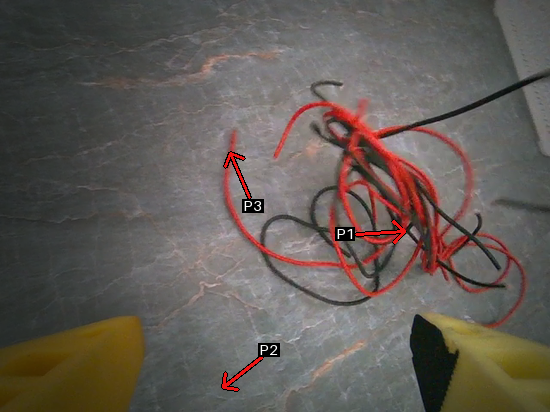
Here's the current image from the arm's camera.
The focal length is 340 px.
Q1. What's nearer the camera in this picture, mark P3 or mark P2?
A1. mark P2

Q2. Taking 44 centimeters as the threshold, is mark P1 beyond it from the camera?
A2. no

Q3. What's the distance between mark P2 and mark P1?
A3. about 18.3 centimeters

